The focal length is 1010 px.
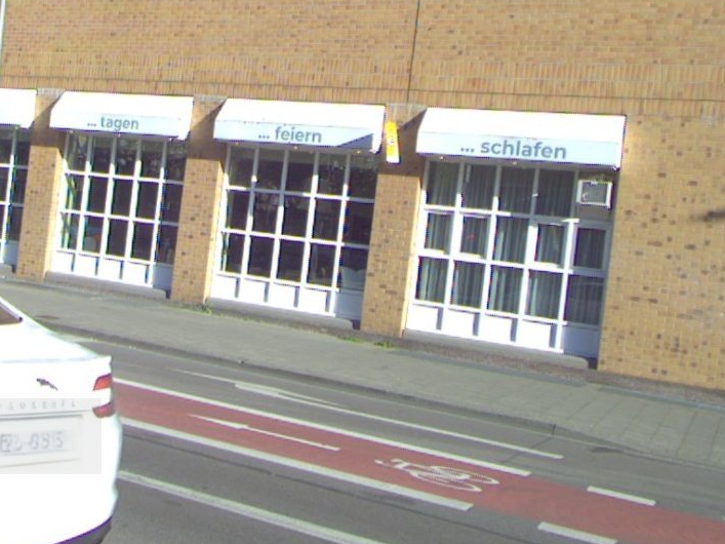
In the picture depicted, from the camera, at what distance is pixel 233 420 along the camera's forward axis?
370 inches

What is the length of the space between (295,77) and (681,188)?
21.8ft

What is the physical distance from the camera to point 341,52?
18171 millimetres

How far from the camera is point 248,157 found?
19.4 meters

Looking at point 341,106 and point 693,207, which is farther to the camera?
point 341,106

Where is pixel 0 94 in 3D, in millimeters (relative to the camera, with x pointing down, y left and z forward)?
(-3658, 7747, 20669)

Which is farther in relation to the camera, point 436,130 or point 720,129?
point 436,130

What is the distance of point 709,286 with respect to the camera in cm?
1614

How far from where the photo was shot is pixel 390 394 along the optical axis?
1280 centimetres

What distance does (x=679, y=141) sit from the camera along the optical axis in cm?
1631

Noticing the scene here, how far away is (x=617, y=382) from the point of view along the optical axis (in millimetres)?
16471

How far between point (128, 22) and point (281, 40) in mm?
3452

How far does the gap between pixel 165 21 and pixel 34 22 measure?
130 inches

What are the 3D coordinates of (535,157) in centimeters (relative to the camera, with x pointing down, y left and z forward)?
(-173, -262, 1663)

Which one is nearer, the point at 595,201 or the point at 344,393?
the point at 344,393

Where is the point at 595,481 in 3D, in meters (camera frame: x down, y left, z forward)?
(1.74, -1.95, 9.38)

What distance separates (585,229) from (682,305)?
1.82 metres

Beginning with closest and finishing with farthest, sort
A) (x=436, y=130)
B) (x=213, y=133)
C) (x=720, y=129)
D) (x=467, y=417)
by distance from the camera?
(x=467, y=417)
(x=720, y=129)
(x=436, y=130)
(x=213, y=133)

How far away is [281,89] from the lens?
18.6 metres

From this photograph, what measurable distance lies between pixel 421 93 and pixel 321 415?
8.39 meters

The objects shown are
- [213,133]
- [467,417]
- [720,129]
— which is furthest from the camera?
[213,133]

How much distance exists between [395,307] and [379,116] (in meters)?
3.17

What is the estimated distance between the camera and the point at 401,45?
17812mm
